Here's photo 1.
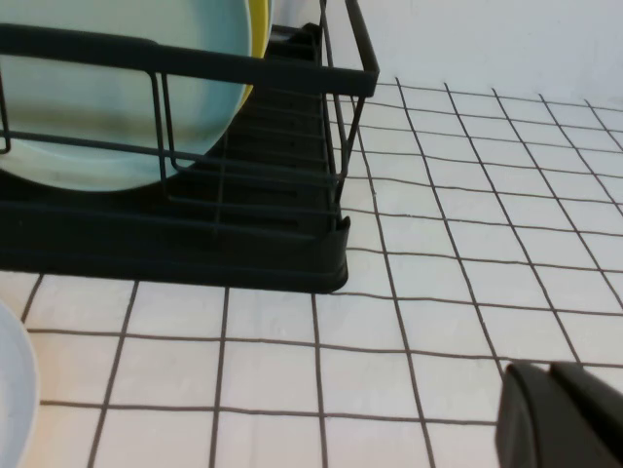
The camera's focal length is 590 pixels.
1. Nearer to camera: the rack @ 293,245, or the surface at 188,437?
the surface at 188,437
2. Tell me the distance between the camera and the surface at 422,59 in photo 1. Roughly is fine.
636 mm
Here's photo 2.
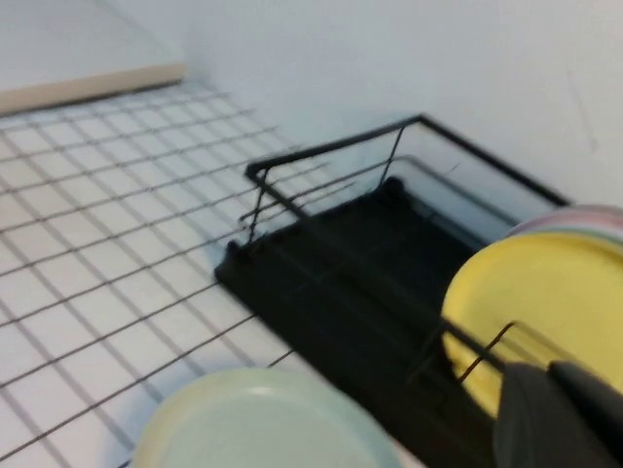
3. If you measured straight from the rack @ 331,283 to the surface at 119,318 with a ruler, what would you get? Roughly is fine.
198 mm
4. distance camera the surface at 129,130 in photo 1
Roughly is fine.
359 mm
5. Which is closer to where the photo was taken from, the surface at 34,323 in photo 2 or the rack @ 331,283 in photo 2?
the surface at 34,323 in photo 2
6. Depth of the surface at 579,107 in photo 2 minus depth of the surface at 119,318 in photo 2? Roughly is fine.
74 mm
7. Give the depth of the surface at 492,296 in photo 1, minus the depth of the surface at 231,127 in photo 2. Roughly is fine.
-382 mm
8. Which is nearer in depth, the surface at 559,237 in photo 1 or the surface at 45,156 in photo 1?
the surface at 45,156 in photo 1
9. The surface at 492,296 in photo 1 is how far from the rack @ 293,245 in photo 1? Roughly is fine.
141 mm
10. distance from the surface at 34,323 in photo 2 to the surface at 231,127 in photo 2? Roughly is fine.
404 mm
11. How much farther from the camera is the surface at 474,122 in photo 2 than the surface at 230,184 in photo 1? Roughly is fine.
210 mm
